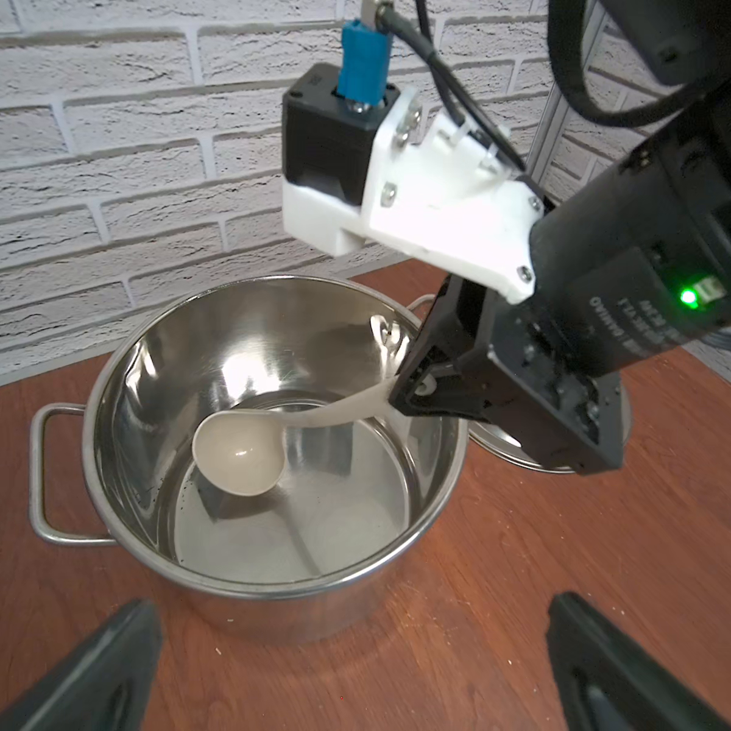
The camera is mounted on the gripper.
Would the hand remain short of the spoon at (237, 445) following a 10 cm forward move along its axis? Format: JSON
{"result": true}
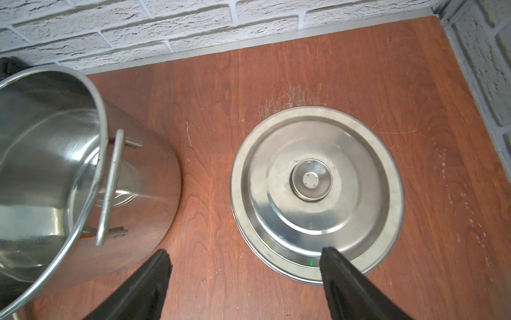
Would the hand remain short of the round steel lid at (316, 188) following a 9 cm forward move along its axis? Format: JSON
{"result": true}
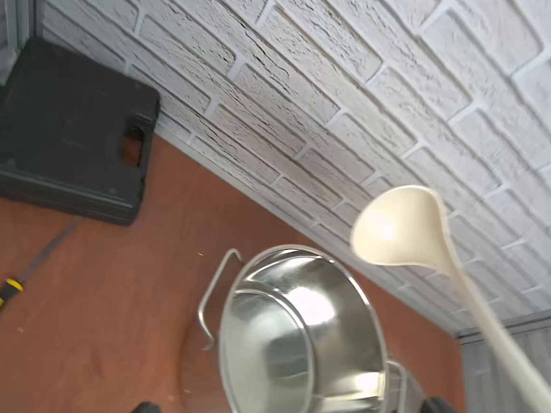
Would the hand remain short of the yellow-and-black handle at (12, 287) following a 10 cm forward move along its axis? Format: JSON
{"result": true}
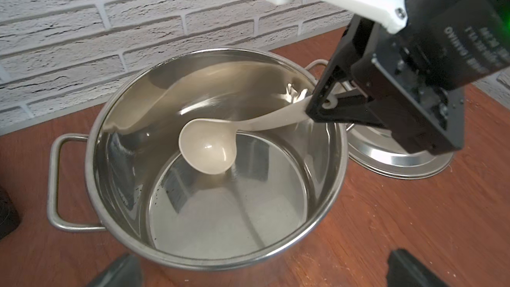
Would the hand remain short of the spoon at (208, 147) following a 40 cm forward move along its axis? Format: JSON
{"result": false}
